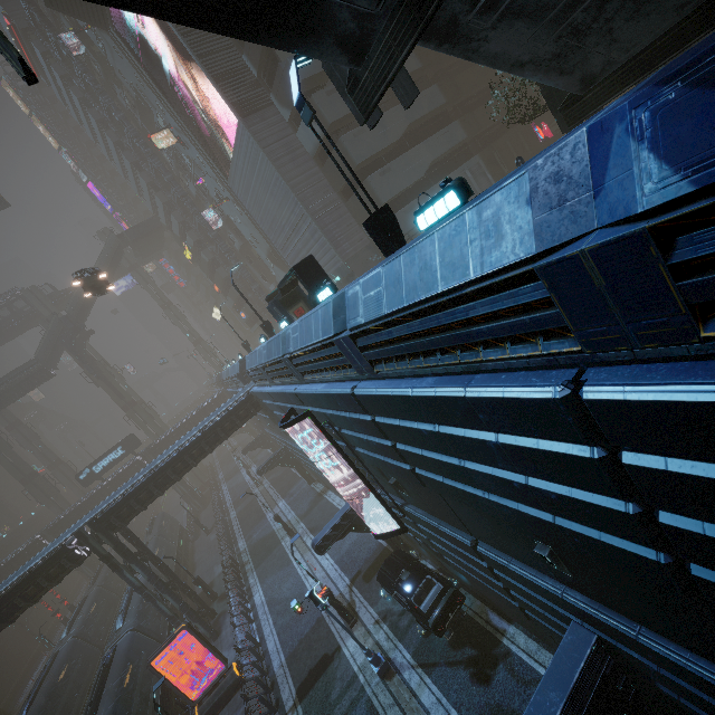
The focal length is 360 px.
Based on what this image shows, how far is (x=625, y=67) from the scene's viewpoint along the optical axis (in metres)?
9.19

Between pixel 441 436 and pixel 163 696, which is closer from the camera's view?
pixel 441 436

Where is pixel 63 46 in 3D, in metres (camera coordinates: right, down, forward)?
(-32.42, -34.27, 39.38)

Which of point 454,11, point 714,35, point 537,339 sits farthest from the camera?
point 454,11

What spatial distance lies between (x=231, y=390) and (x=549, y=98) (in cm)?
3684

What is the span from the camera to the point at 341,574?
22.3 metres

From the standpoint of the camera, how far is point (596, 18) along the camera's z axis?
25.4ft

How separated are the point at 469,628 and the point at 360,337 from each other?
46.4ft

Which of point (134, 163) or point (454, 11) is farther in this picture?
point (134, 163)

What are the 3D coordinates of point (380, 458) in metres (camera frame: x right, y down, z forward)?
(0.75, 3.29, 11.65)

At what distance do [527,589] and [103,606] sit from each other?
138ft

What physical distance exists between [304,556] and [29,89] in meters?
96.8

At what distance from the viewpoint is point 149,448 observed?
4972 centimetres

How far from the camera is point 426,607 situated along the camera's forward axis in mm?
14727

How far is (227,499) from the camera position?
49062mm

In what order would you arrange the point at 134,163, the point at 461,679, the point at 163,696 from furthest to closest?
1. the point at 134,163
2. the point at 163,696
3. the point at 461,679

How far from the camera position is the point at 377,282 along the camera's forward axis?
689 cm

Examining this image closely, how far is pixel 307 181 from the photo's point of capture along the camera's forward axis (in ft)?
87.1

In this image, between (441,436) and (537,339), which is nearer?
(537,339)

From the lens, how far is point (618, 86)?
9500 mm

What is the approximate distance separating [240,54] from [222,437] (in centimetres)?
2721

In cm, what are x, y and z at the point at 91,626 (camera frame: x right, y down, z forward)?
(-2361, 2380, 3167)

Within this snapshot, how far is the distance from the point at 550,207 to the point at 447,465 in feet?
18.7
